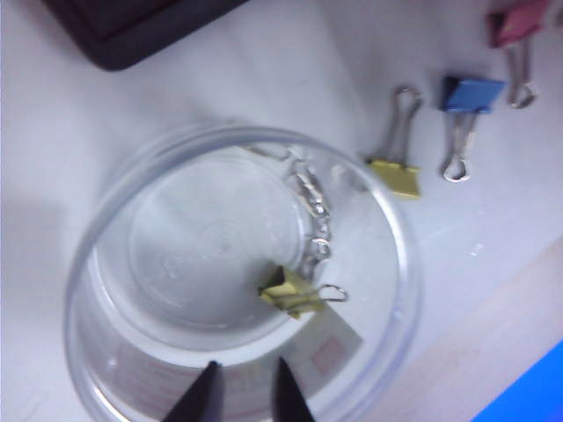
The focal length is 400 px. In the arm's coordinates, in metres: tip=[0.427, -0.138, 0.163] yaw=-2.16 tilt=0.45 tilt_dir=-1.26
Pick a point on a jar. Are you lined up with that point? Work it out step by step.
Jar: at (238, 281)
Where the gripper would land: (214, 272)
Gap right in the image ≈ 0.011 m
Gap up in the image ≈ -0.005 m
Image right, in the arm's axes = (cos(yaw), sin(yaw)) = (cos(-2.16), sin(-2.16)) = (-0.556, -0.831)
Image up, in the arm's axes = (-sin(yaw), cos(yaw)) = (0.831, -0.556)
Move = gap right × image right + gap up × image up = 0.011 × (-0.556, -0.831) + (-0.005) × (0.831, -0.556) = (-0.010, -0.006) m
Goal = tip + move = (0.427, -0.138) + (-0.010, -0.006) = (0.417, -0.144) m
Length of the move = √((-0.010)² + (-0.006)²) = 0.012 m
Lined up (within 0.02 m)? 0.012 < 0.02, so yes
